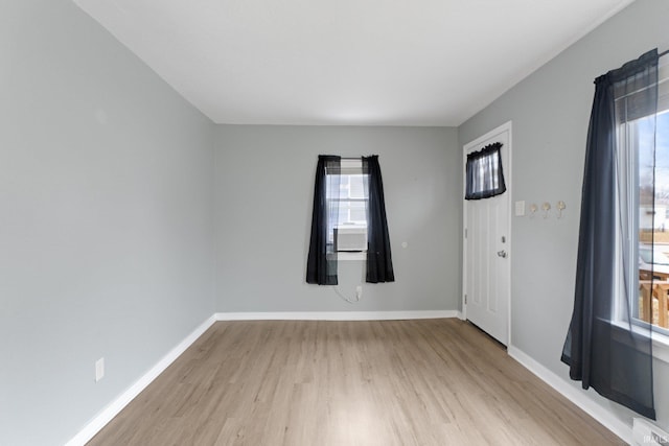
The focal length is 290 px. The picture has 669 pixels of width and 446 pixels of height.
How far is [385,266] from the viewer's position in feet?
12.4

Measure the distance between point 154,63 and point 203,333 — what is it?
279 cm

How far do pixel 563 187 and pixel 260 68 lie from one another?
8.37ft

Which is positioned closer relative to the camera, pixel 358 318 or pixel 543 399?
pixel 543 399

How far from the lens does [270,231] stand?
3.83 metres

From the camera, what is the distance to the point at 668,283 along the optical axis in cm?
154

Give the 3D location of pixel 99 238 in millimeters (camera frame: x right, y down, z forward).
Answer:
(-1508, 101, 1854)

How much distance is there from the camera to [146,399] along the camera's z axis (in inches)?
83.7

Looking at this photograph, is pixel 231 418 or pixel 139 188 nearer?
pixel 231 418

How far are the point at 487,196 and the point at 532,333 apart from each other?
140 cm

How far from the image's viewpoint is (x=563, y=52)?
214cm

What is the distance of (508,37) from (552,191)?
3.90 ft

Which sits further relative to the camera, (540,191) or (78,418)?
(540,191)

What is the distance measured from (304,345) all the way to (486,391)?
1698 mm

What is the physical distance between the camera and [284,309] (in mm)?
3818

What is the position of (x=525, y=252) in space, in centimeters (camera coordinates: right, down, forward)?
(170, 26, 258)

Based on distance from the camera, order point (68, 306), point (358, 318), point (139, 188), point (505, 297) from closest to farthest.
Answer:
point (68, 306)
point (139, 188)
point (505, 297)
point (358, 318)

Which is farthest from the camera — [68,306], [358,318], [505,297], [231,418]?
[358,318]

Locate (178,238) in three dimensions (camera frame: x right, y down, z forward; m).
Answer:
(-1.55, 0.16, 2.86)

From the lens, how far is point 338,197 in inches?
150

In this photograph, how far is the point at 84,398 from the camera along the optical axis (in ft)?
5.65

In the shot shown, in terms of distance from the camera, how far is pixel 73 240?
166 cm

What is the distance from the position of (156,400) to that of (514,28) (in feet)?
11.9
